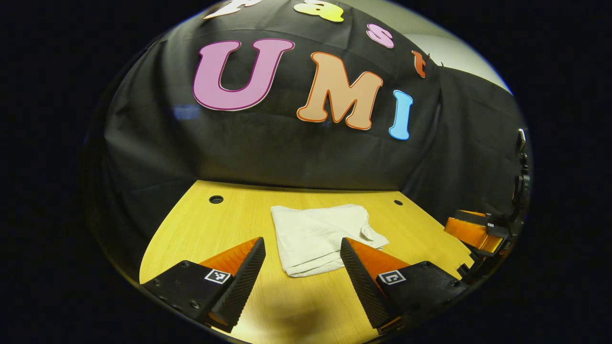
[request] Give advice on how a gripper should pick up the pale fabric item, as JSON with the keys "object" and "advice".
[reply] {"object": "folded white cloth", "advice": "Pinch an edge or corner gently between the jaws and lift slowly so the folds stay together."}
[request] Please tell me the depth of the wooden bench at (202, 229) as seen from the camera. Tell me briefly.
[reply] I'd say 36.0 centimetres.
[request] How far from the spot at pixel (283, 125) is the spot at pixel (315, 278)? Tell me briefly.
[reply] Looks like 52.4 centimetres.
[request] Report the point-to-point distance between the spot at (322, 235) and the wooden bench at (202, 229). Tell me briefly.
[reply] Roughly 35.7 centimetres in a straight line.
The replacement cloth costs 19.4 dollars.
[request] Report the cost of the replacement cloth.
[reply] The replacement cloth costs 19.4 dollars.
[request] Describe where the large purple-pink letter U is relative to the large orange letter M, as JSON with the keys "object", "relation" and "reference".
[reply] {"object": "purple-pink letter U", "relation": "to the left of", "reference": "orange letter M"}
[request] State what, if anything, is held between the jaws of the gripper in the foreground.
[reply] The gripper's jaws are open and holding nothing.
